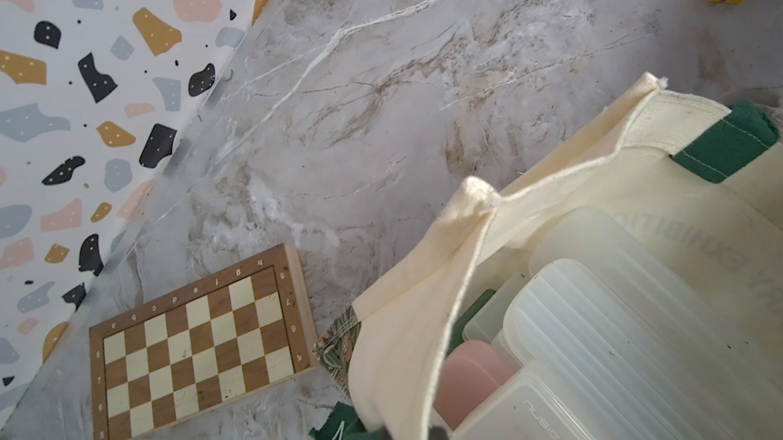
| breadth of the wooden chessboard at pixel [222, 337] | 12.0 centimetres. |
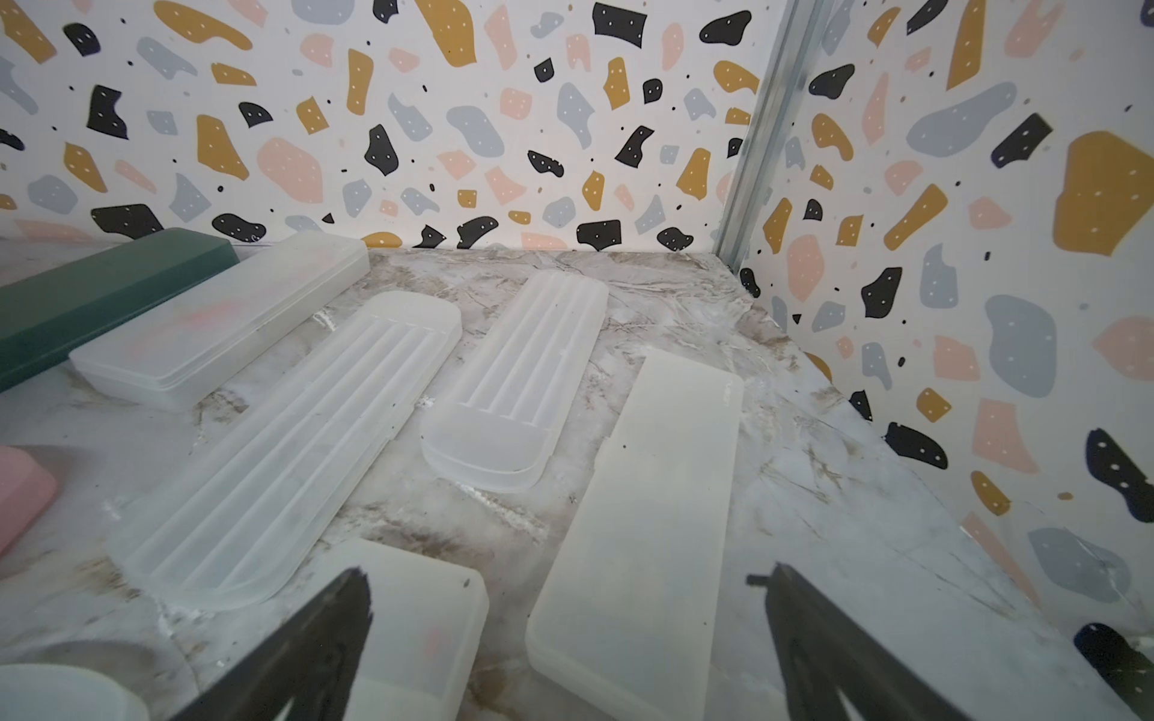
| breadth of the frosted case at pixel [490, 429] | 7.7 centimetres. |
